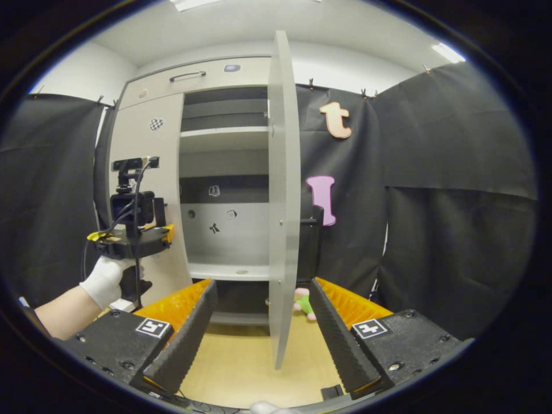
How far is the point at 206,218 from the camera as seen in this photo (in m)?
0.786

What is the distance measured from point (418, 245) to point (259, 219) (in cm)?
88.3

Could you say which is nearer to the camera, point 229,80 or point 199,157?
point 229,80

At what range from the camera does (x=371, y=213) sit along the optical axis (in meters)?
1.037

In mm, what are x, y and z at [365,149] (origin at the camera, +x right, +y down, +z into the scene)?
(560, -403, 1003)

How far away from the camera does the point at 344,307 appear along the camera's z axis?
9.7 centimetres

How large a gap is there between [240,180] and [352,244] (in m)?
0.802

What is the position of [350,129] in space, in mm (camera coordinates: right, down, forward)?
(464, -538, 978)

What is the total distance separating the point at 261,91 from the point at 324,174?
66.5 centimetres

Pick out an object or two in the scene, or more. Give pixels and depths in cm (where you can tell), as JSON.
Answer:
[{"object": "shoe cabinet", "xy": [223, 75], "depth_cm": 38.5}, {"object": "worktop", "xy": [238, 368]}, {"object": "shelves", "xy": [229, 270], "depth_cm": 55.6}]

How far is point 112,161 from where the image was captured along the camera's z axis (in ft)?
1.223

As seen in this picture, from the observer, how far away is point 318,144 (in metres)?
0.976

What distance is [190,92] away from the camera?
0.388 m

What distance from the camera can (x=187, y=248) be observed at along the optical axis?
0.791 m

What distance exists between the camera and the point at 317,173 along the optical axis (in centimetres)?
99.2

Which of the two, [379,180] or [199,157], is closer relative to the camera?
[199,157]

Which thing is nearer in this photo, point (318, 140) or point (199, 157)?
point (199, 157)

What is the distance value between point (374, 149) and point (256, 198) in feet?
2.684
